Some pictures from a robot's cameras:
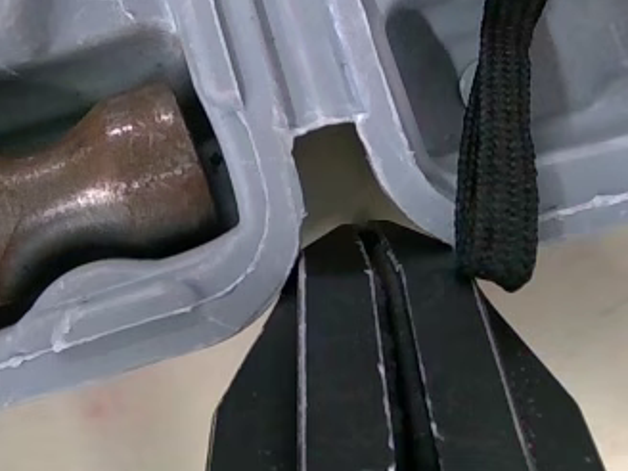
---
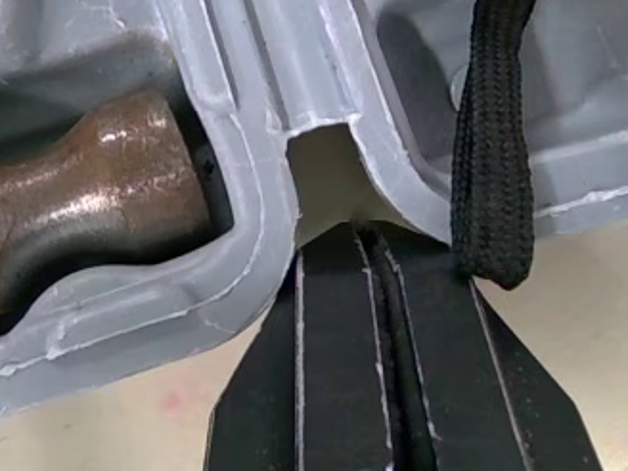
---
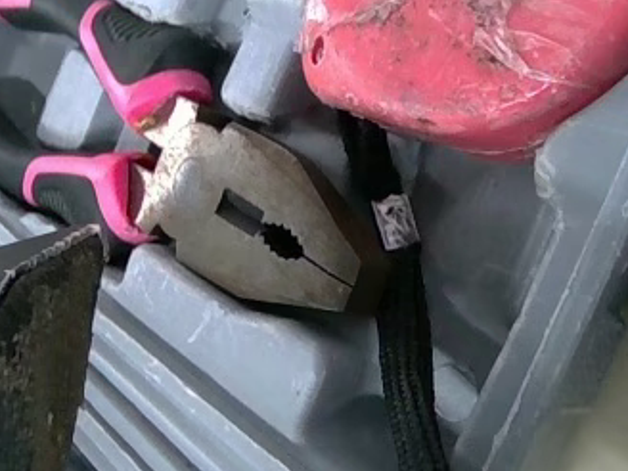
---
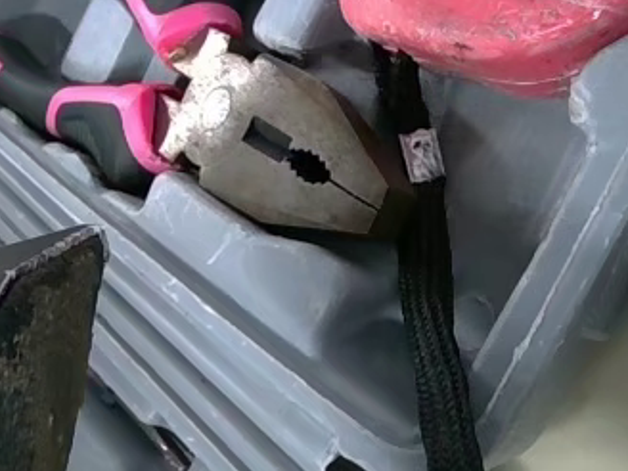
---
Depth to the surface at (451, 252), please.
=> About 11.3 cm.
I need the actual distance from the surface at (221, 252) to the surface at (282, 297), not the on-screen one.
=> About 1.4 cm.
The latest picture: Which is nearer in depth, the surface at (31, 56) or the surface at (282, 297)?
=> The surface at (282, 297).
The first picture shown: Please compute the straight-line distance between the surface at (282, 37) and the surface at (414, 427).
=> About 4.5 cm.
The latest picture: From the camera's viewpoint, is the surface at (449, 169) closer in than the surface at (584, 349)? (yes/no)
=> No.
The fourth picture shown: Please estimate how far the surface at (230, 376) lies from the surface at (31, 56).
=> About 11.2 cm.
